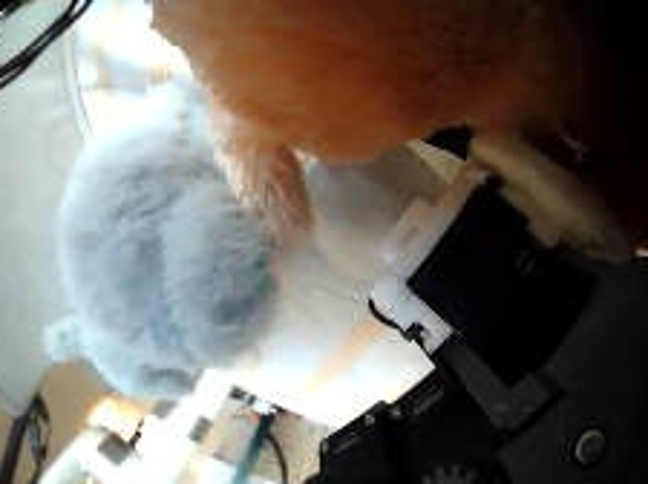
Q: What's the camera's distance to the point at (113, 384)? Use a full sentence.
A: The point at (113, 384) sits 6.5 cm from the camera.
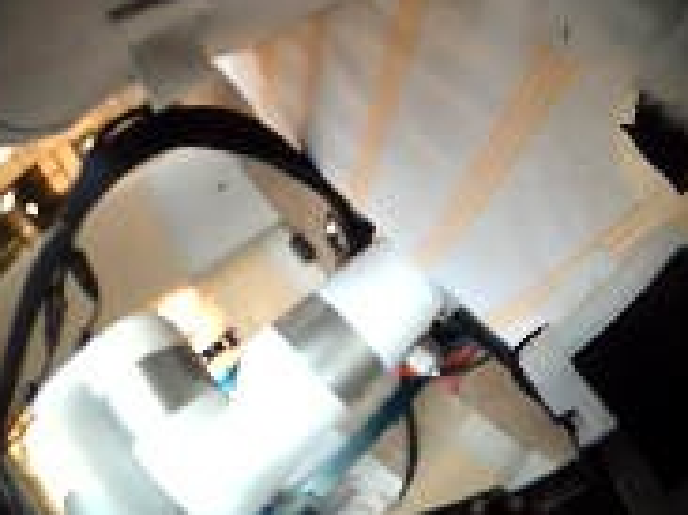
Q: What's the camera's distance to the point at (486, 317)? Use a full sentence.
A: The point at (486, 317) sits 18.2 cm from the camera.
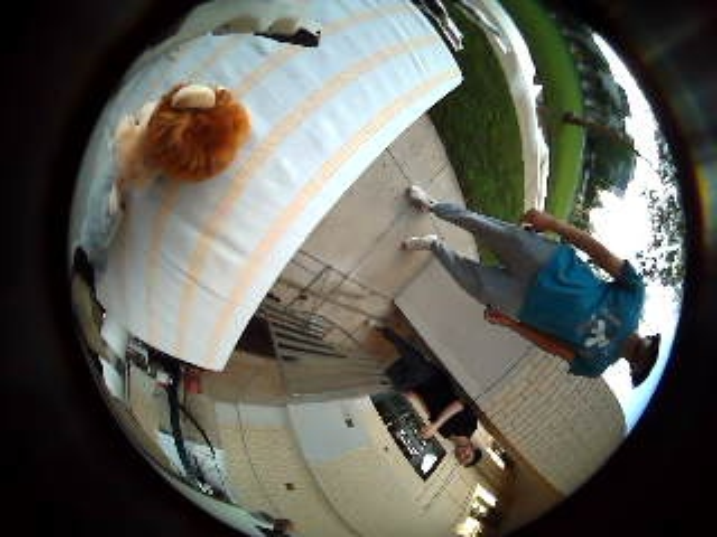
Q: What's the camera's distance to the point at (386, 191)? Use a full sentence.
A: The point at (386, 191) sits 107.1 cm from the camera.
